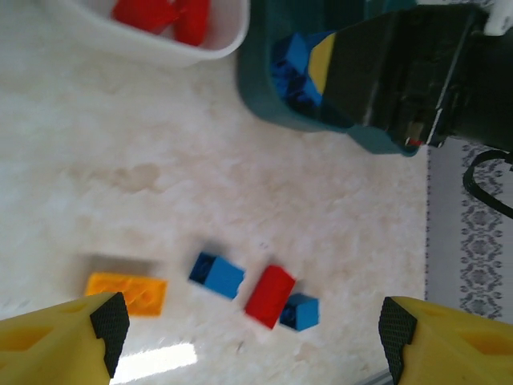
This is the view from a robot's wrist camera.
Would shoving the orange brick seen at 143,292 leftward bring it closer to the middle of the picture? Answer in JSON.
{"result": "no"}
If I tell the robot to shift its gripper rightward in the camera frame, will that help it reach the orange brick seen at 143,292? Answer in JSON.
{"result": "no"}
